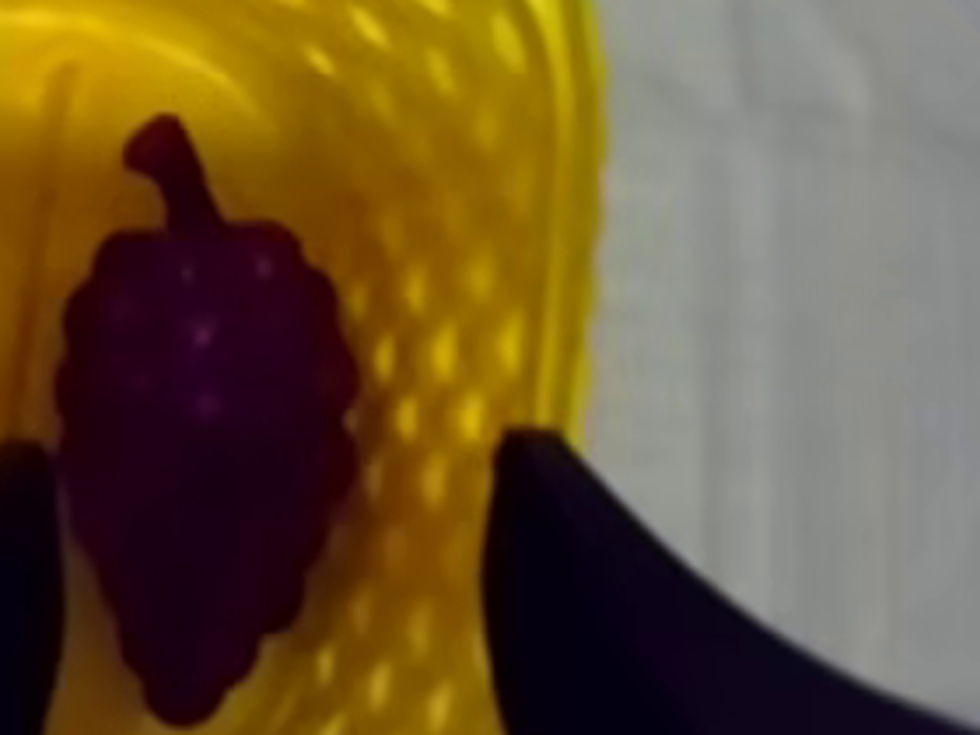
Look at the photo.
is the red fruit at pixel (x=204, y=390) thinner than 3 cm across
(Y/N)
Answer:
N
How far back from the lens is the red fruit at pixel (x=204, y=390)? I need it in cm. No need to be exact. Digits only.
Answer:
27
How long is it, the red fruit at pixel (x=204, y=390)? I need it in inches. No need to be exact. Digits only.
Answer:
5
